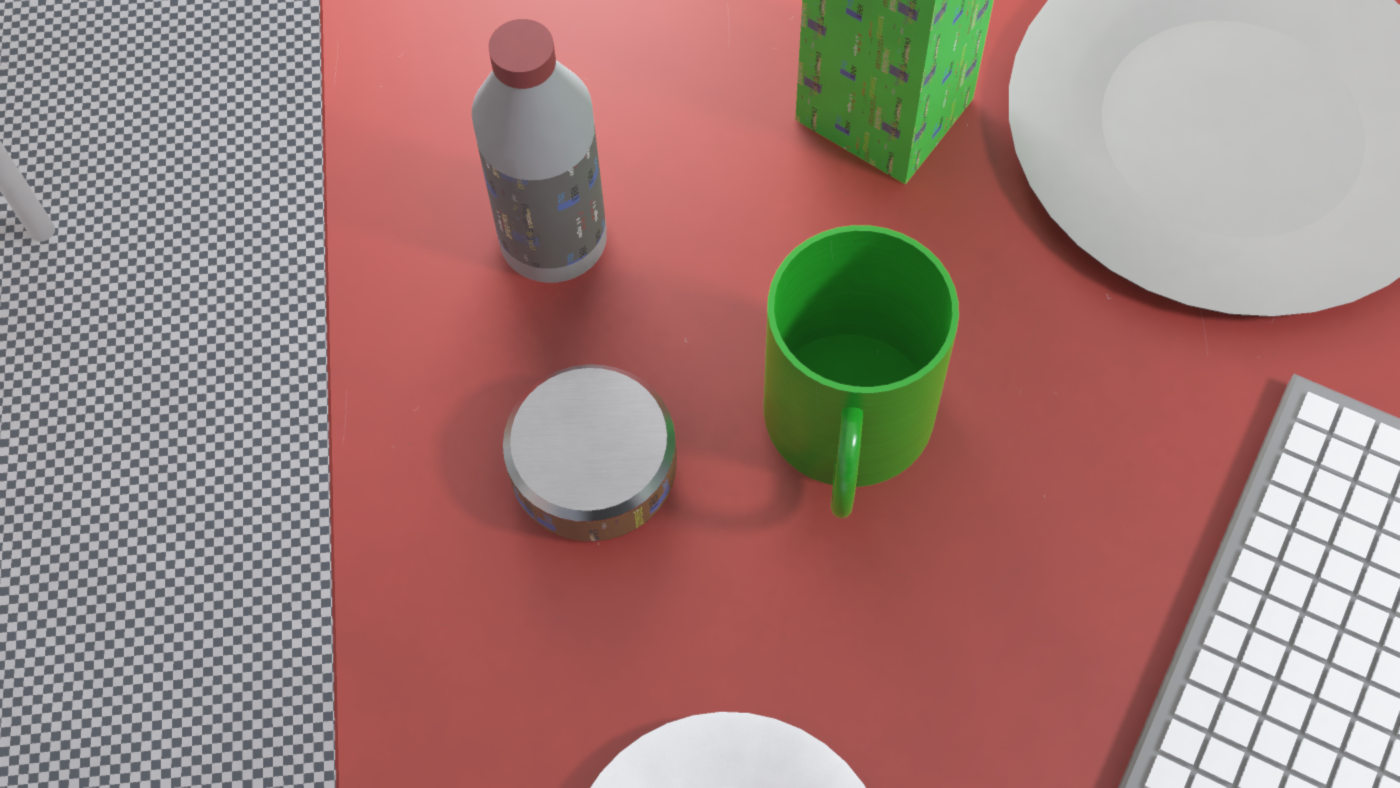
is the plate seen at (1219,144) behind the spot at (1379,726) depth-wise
Yes.
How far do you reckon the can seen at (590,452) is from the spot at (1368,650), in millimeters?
382
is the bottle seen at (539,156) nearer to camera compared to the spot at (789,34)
Yes.
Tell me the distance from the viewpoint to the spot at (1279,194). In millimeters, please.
982
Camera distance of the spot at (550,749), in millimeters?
857
